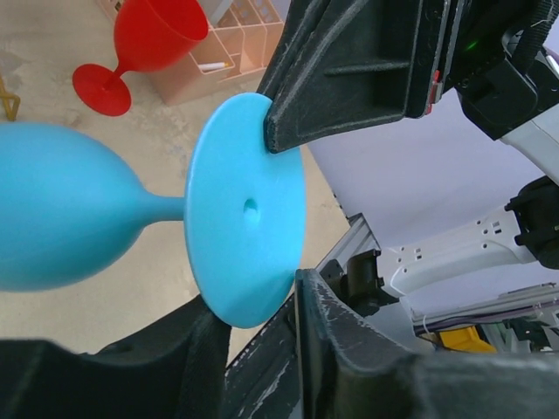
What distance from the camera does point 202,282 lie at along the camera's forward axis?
0.096m

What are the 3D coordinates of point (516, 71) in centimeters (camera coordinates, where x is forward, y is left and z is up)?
(22.5, -14.6, 8.5)

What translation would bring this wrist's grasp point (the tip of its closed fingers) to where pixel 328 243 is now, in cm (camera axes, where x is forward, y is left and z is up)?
(60.9, -10.3, -4.3)

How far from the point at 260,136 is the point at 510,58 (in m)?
0.199

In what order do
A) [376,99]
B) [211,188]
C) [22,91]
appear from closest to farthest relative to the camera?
[211,188], [376,99], [22,91]

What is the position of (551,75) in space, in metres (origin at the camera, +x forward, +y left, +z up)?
(0.239, -0.179, 0.088)

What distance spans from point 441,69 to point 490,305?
30.55 inches

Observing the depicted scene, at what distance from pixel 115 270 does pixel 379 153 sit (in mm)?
579

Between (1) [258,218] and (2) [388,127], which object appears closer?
(1) [258,218]

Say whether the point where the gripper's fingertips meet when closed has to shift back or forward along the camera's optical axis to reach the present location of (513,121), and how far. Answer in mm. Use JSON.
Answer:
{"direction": "forward", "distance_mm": 104}

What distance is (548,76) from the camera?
0.785 ft

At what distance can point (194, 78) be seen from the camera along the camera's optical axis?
0.524m

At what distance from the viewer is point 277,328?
1.841 feet

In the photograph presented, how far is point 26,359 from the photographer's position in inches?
1.33

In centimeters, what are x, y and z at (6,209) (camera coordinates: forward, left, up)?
(11.2, 8.0, 0.0)

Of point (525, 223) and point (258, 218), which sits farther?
point (525, 223)

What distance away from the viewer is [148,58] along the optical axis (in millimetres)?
412

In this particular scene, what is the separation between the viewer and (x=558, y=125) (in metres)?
0.275

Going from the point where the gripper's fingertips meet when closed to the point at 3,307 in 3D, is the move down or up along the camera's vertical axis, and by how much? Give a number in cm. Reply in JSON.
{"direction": "down", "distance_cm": 6.0}

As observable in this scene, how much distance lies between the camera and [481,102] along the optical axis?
24.5 cm

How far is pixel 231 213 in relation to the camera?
0.108 metres

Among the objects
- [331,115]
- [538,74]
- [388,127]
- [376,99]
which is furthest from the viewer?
[388,127]

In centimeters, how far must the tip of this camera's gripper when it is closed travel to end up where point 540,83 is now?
23.0

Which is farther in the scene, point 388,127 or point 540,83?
point 388,127

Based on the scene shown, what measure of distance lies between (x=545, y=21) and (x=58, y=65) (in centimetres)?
49.3

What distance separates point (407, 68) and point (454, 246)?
14.60 inches

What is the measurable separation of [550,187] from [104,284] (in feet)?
1.631
